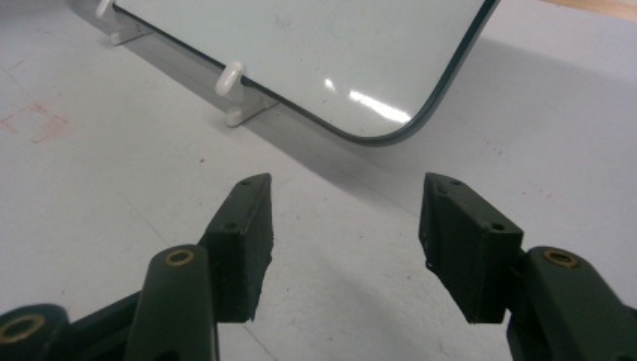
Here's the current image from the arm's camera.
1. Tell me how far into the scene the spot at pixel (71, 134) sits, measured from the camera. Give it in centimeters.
21.6 centimeters
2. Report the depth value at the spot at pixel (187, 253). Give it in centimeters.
6.9 centimeters
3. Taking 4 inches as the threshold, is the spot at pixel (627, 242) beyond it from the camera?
Yes
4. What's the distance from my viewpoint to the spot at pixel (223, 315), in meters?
0.075 meters
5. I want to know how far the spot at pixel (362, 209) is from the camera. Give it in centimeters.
17.1 centimeters
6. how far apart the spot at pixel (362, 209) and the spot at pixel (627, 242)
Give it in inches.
5.0 inches
